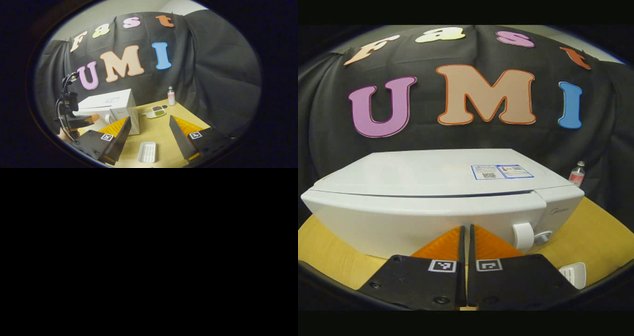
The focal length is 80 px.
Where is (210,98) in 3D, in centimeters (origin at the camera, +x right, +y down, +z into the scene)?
(69.7, 18.0, 62.2)

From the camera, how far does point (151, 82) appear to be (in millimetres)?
720

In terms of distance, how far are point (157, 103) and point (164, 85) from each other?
0.686ft

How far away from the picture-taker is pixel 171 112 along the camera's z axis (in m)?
0.537

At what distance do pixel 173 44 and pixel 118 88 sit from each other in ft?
2.439

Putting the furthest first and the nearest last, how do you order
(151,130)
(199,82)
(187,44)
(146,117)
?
1. (199,82)
2. (187,44)
3. (146,117)
4. (151,130)

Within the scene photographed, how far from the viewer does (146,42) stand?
0.606 m

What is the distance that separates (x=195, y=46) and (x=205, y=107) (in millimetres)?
875

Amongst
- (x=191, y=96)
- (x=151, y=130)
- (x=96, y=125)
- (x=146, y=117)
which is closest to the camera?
(x=96, y=125)

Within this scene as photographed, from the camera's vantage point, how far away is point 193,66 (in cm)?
75.0

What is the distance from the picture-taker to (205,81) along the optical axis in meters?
0.662

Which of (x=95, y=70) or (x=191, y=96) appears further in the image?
(x=191, y=96)

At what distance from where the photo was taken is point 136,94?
28.30 inches

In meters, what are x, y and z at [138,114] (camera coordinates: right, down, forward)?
(-0.083, 0.295, 0.586)

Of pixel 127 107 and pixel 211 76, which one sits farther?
pixel 211 76

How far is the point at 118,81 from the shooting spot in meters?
0.658

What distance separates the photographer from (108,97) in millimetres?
440

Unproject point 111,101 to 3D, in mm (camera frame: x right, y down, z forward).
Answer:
(-197, 107, 356)

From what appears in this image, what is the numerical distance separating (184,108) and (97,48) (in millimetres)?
1021

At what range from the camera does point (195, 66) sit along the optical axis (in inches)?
29.72

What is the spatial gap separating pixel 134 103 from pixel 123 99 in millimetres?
191

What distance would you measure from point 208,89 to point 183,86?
31.8 cm

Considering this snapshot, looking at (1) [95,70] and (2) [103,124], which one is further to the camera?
(1) [95,70]
